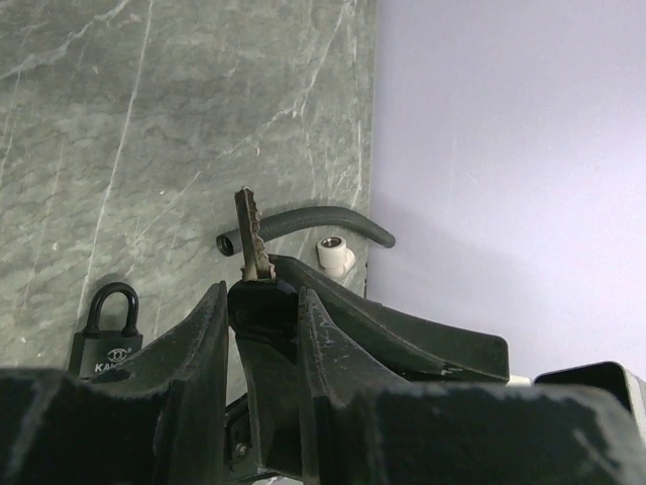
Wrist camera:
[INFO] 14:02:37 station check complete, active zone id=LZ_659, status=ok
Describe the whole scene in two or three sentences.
A dark gripper reaches in from the bottom of the view, with a worn key blade sticking up at its tips. Behind it is a grey, marble-patterned surface with a black padlock, a curved dark tube and a small white pipe-like fitting on it. A plain pale lavender surface fills the right side.
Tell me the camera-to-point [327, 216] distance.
Looks like 560 mm.
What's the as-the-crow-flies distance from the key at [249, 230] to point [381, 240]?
Approximately 581 mm.
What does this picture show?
It shows a gripper with a key at its tips over a grey veined surface, where a padlock, a curved tube and a small white fitting are lying.
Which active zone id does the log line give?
LZ_659
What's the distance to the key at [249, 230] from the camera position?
144 mm or so.
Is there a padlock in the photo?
Yes, there is a black padlock at the lower left.
